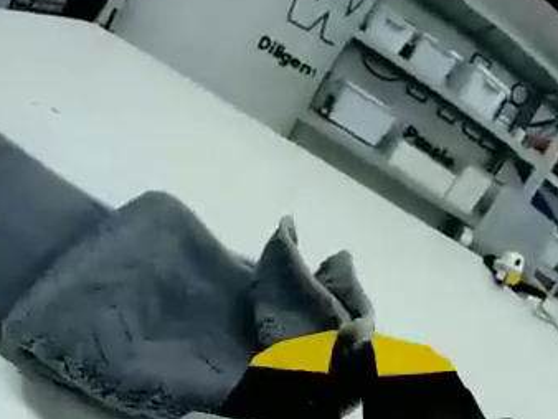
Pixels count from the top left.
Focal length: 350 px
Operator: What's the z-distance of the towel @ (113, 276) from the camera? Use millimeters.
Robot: 195
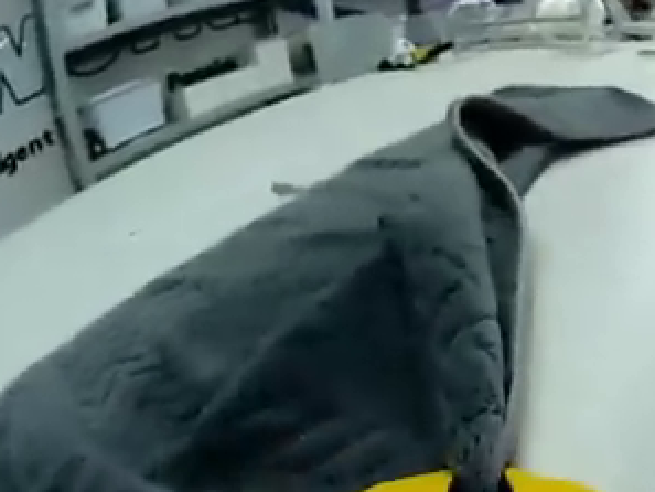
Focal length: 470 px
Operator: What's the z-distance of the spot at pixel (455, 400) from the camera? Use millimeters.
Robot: 136
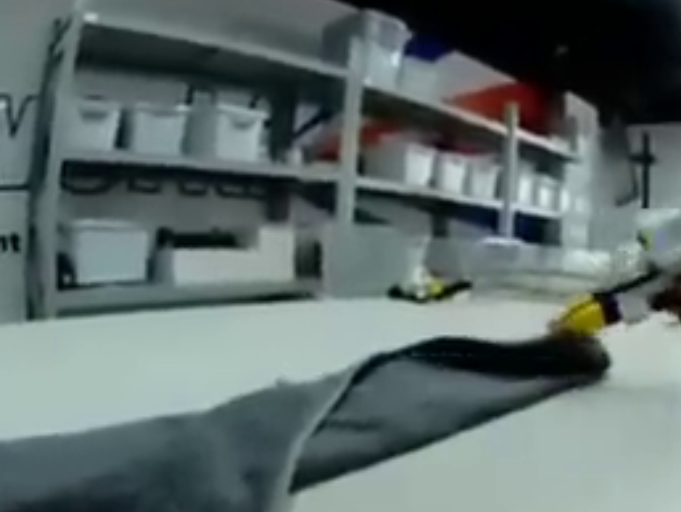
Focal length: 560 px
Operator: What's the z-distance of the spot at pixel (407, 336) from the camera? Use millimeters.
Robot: 908
